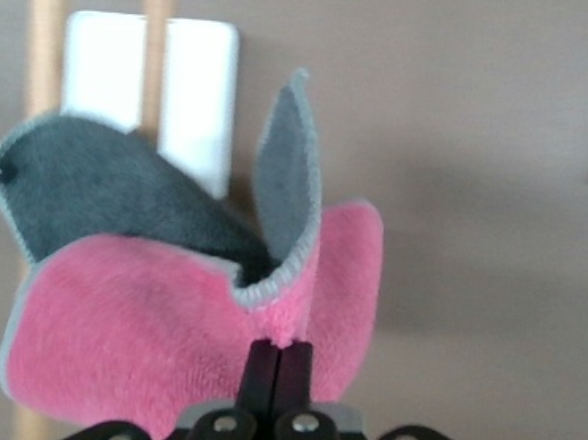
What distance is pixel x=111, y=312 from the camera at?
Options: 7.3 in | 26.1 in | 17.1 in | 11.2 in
7.3 in
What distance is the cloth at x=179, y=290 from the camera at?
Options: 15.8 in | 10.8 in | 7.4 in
7.4 in
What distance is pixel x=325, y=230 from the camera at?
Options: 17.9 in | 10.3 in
10.3 in
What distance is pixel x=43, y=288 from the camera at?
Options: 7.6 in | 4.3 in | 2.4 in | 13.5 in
7.6 in
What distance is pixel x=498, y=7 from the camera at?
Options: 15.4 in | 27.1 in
15.4 in
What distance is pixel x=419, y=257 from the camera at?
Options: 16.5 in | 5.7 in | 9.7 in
16.5 in
